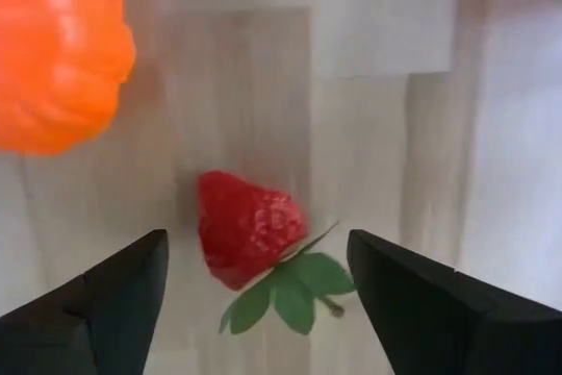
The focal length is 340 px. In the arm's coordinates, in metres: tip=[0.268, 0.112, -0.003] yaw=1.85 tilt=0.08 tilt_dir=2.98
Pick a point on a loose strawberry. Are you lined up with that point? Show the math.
Loose strawberry: at (248, 229)
Spot straight below the gripper: (269, 244)
Gap right in the picture ≈ -0.009 m
Gap up in the picture ≈ 0.014 m
Picture right, in the arm's axes = (cos(yaw), sin(yaw)) = (cos(1.85), sin(1.85)) = (-0.276, 0.961)
Picture up, in the arm's axes = (-sin(yaw), cos(yaw)) = (-0.961, -0.276)
Move = gap right · picture right + gap up · picture up = -0.009 · (-0.276, 0.961) + 0.014 · (-0.961, -0.276) = (-0.011, -0.013) m
Goal = tip + move = (0.268, 0.112) + (-0.011, -0.013) = (0.257, 0.099) m
Distance to move = √((-0.011)² + (-0.013)²) = 0.017 m
Lined up (within 0.02 m)? 0.017 < 0.02, so yes
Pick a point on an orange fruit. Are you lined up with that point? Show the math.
Orange fruit: at (14, 69)
Spot straight below the gripper: (269, 244)
Gap right in the picture ≈ -0.054 m
Gap up in the picture ≈ 0.052 m
Picture right, in the arm's axes = (cos(yaw), sin(yaw)) = (cos(1.85), sin(1.85)) = (-0.276, 0.961)
Picture up, in the arm's axes = (-sin(yaw), cos(yaw)) = (-0.961, -0.276)
Move = gap right · picture right + gap up · picture up = -0.054 · (-0.276, 0.961) + 0.052 · (-0.961, -0.276) = (-0.035, -0.066) m
Goal = tip + move = (0.268, 0.112) + (-0.035, -0.066) = (0.233, 0.046) m
Distance to move = √((-0.035)² + (-0.066)²) = 0.075 m
Lined up (within 0.02 m)? 0.075 ≥ 0.02, so no
